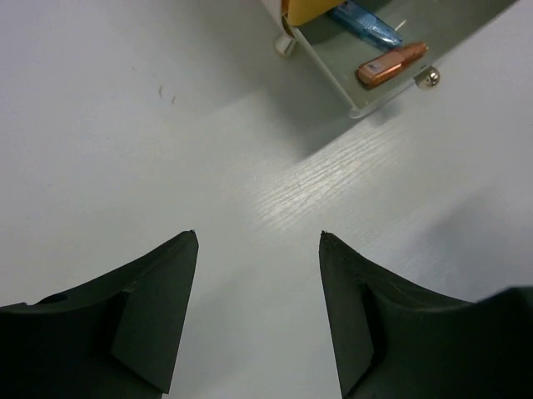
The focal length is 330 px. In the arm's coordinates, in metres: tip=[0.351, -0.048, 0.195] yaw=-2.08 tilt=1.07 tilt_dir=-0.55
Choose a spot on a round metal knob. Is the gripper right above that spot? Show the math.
Round metal knob: pixel (428, 79)
Where the gripper would land: (248, 254)
Error right in the image ≈ 0.175 m
Error up in the image ≈ 0.165 m
Image right, in the arm's axes = (cos(yaw), sin(yaw)) = (cos(-2.08), sin(-2.08)) = (-0.487, -0.873)
Image up, in the arm's axes = (-sin(yaw), cos(yaw)) = (0.873, -0.487)
Move = error right * image right + error up * image up = 0.175 * (-0.487, -0.873) + 0.165 * (0.873, -0.487) = (0.059, -0.233) m
New position = tip + move = (0.351, -0.048) + (0.059, -0.233) = (0.410, -0.281) m
Length of the move = sqrt(0.059^2 + (-0.233)^2) = 0.240 m
Lined up (within 0.02 m)? 0.240 >= 0.02, so no
